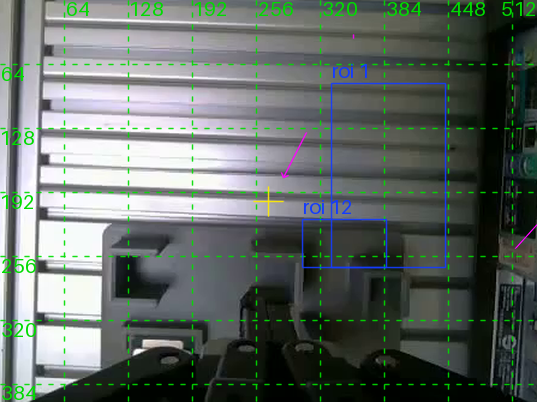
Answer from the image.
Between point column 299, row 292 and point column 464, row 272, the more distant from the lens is point column 464, row 272.
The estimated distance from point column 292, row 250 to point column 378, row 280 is 6.5 centimetres.
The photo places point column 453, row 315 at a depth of 36.6 centimetres.
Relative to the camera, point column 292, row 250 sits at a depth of 32.5 centimetres.
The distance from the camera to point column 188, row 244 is 34.2 centimetres.
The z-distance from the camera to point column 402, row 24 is 34.2 centimetres.
